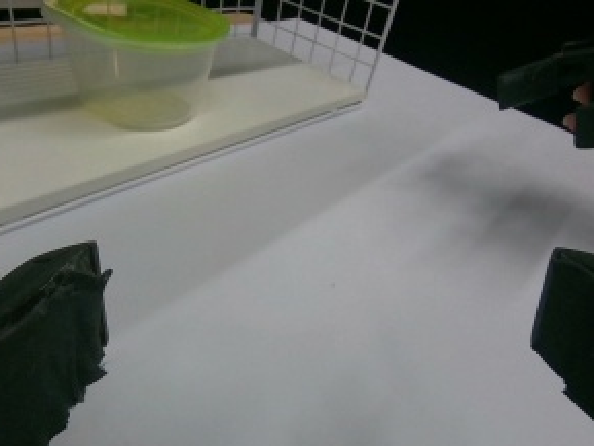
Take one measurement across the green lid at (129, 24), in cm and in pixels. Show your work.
Physical span ≈ 9.9 cm
Endpoints: (64, 24), (229, 24)
Span in the image = 229 - 64 = 165 px
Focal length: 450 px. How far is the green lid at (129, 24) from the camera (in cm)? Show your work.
Distance from the camera = focal length × physical span / span in the image = 450 × 9.9 / 165 = 27.0 cm
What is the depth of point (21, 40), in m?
0.364
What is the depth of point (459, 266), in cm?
27.1
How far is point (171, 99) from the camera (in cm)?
28.0
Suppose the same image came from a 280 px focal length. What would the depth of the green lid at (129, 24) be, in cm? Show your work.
Distance from the camera = focal length × physical span / span in the image = 280 × 9.9 / 165 = 16.8 cm
